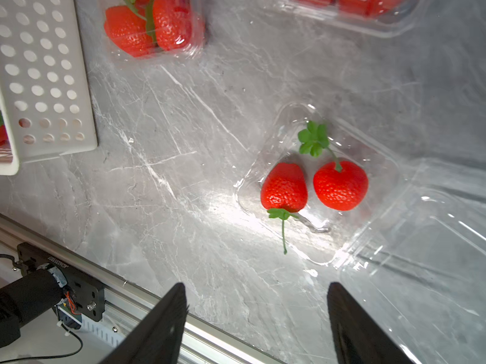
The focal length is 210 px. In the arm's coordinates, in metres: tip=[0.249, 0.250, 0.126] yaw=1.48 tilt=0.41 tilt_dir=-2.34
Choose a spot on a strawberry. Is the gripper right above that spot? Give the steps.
Strawberry: pixel (284, 193)
Spot straight below the gripper: (291, 218)
Error right in the picture ≈ -0.004 m
Error up in the picture ≈ 0.024 m
Picture right, in the arm's axes = (cos(yaw), sin(yaw)) = (cos(1.48), sin(1.48)) = (0.091, 0.996)
Picture up, in the arm's axes = (-sin(yaw), cos(yaw)) = (-0.996, 0.091)
Move = error right * picture right + error up * picture up = -0.004 * (0.091, 0.996) + 0.024 * (-0.996, 0.091) = (-0.024, -0.002) m
New position = tip + move = (0.249, 0.250) + (-0.024, -0.002) = (0.225, 0.248) m
Distance to move = sqrt((-0.024)^2 + (-0.002)^2) = 0.024 m
Lined up (within 0.02 m)? 0.024 >= 0.02, so no
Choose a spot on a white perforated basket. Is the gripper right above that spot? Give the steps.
White perforated basket: pixel (27, 70)
Spot straight below the gripper: (291, 218)
Error right in the picture ≈ -0.249 m
Error up in the picture ≈ 0.120 m
Picture right, in the arm's axes = (cos(yaw), sin(yaw)) = (cos(1.48), sin(1.48)) = (0.091, 0.996)
Picture up, in the arm's axes = (-sin(yaw), cos(yaw)) = (-0.996, 0.091)
Move = error right * picture right + error up * picture up = -0.249 * (0.091, 0.996) + 0.120 * (-0.996, 0.091) = (-0.142, -0.237) m
New position = tip + move = (0.249, 0.250) + (-0.142, -0.237) = (0.107, 0.013) m
Distance to move = sqrt((-0.142)^2 + (-0.237)^2) = 0.276 m
Lined up (within 0.02 m)? 0.276 >= 0.02, so no
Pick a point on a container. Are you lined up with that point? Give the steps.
Container: pixel (152, 46)
Spot straight below the gripper: (291, 218)
Error right in the picture ≈ -0.123 m
Error up in the picture ≈ 0.134 m
Picture right, in the arm's axes = (cos(yaw), sin(yaw)) = (cos(1.48), sin(1.48)) = (0.091, 0.996)
Picture up, in the arm's axes = (-sin(yaw), cos(yaw)) = (-0.996, 0.091)
Move = error right * picture right + error up * picture up = -0.123 * (0.091, 0.996) + 0.134 * (-0.996, 0.091) = (-0.145, -0.110) m
New position = tip + move = (0.249, 0.250) + (-0.145, -0.110) = (0.104, 0.140) m
Distance to move = sqrt((-0.145)^2 + (-0.110)^2) = 0.182 m
Lined up (within 0.02 m)? 0.182 >= 0.02, so no
